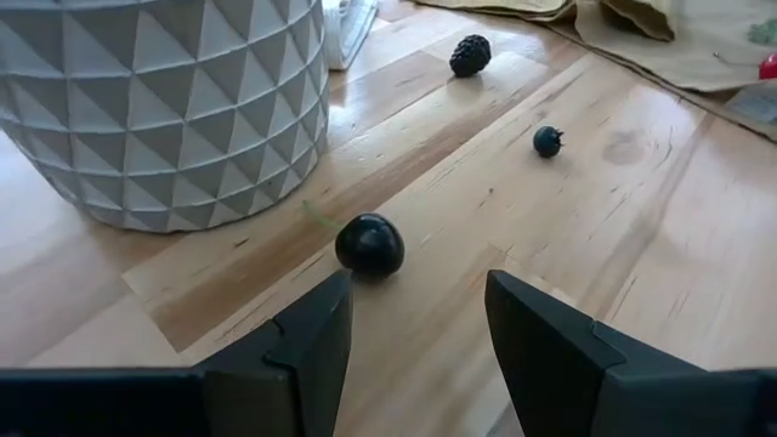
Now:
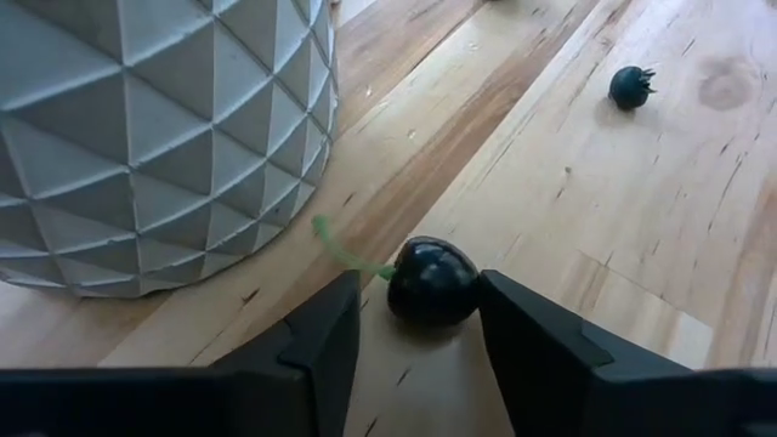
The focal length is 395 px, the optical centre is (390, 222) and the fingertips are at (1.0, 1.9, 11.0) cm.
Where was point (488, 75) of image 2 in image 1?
[445, 125]
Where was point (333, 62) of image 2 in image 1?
[324, 95]
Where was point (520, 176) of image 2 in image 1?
[454, 190]
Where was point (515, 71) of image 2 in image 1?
[466, 124]
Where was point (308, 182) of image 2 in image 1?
[296, 171]
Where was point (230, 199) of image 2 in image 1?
[239, 162]
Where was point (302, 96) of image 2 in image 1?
[296, 107]
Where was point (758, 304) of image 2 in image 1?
[614, 289]
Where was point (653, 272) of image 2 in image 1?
[540, 262]
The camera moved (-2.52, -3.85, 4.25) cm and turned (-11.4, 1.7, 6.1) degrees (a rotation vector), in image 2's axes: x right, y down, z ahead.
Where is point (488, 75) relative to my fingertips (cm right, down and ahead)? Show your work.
Match in image 1: (445, 125)
Lens distortion: small
With the camera's turn undone = (445, 125) rotated by (11.4, -1.7, -6.1) degrees = (421, 32)
Shift in x = 421 - 488 = -67 px
Pixels from centre = 421 - 390 = 31 px
Depth = (focal length · move right - pixels from centre · move ahead) / shift = (395 · (-2.52) - 31 · 4.25) / (-67) = (-995.4 - 131.75) / (-67) = -1127.15 / (-67) = 16.8 cm
Right of the camera = (x - centre x) · depth / focal length = (488 - 390) · 16.8 / 395 = 4.2 cm
Down from the camera = (y - centre y) · depth / focal length = (75 - 222) · 16.8 / 395 = -6.3 cm
From the fingertips = (right, down, depth) - fingertips = (4.2, -6.3, 16.8) - (1.0, 1.9, 11.0) = (3.2, -8.2, 5.8) cm
Between the fingers? no
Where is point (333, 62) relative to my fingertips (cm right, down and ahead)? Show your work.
Match in image 1: (324, 95)
Lens distortion: small
With the camera's turn undone = (324, 95) rotated by (11.4, -1.7, -6.1) degrees = (287, 10)
Shift in y = 10 - 62 = -52 px
Pixels from centre = 10 - 222 = -212 px
Depth = (focal length · move down - pixels from centre · move ahead) / shift = (395 · (-3.85) - (-212) · 4.25) / (-52) = (-1520.75 - (-901)) / (-52) = -619.75 / (-52) = 11.9 cm
Right of the camera = (x - centre x) · depth / focal length = (333 - 390) · 11.9 / 395 = -1.7 cm
Down from the camera = (y - centre y) · depth / focal length = (62 - 222) · 11.9 / 395 = -4.8 cm
From the fingertips = (right, down, depth) - fingertips = (-1.7, -4.8, 11.9) - (1.0, 1.9, 11.0) = (-2.7, -6.7, 0.9) cm
Between the fingers? no
